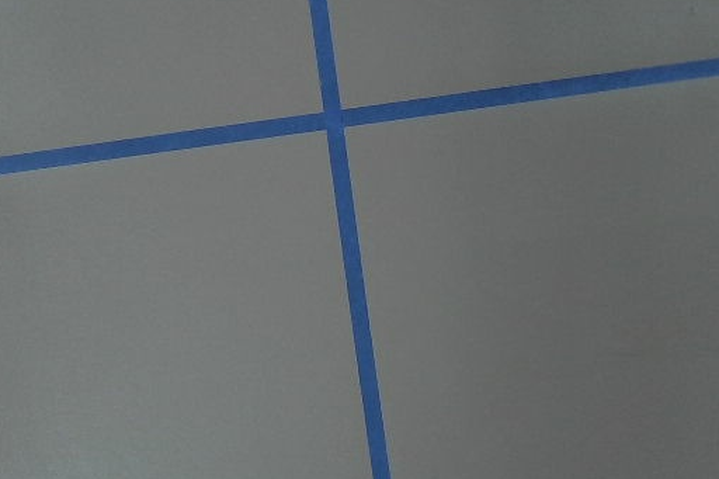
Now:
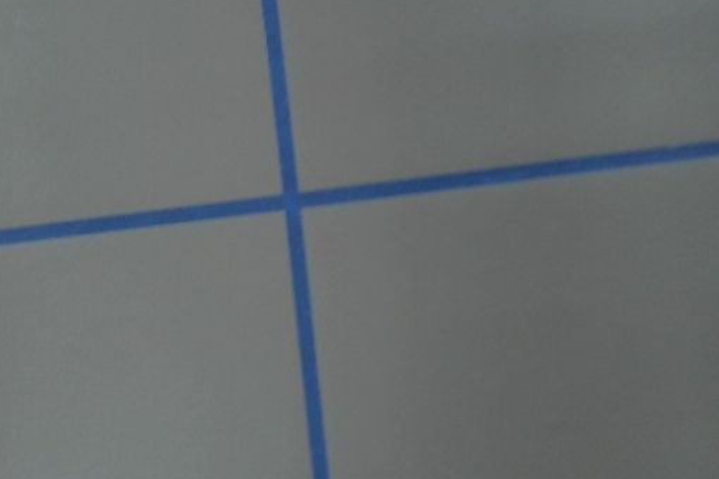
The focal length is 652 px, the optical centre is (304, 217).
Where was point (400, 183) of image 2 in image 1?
[452, 98]
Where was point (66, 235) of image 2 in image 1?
[88, 161]
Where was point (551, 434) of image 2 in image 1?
[614, 365]
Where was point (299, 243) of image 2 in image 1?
[342, 166]
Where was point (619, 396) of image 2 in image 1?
[687, 324]
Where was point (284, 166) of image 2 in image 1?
[324, 81]
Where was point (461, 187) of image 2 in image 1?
[518, 101]
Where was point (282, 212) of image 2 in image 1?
[324, 132]
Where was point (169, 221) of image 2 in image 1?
[199, 143]
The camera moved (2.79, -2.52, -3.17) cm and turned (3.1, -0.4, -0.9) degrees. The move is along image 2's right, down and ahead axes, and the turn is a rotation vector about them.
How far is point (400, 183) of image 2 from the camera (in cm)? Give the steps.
Same point in image 1: (452, 98)
Lens distortion: small
With the camera's turn undone = (452, 98) rotated by (-3.1, 0.4, 0.9) degrees = (457, 136)
Disparity in x = 457 - 400 = 57 px
Pixels from centre = 457 - 304 = 153 px
Depth = (focal length * move right - pixels from centre * move ahead) / disparity = (652 * 2.79 - 153 * (-3.17)) / 57 = (1819.08 - (-485.01)) / 57 = 2304.09 / 57 = 40.4 cm
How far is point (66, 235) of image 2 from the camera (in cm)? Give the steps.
Same point in image 1: (88, 161)
Lens distortion: small
With the camera's turn undone = (88, 161) rotated by (-3.1, 0.4, 0.9) degrees = (94, 193)
Disparity in y = 193 - 235 = -42 px
Pixels from centre = 193 - 217 = -24 px
Depth = (focal length * move down - pixels from centre * move ahead) / disparity = (652 * (-2.52) - (-24) * (-3.17)) / (-42) = (-1643.04 - 76.08) / (-42) = -1719.12 / (-42) = 40.9 cm
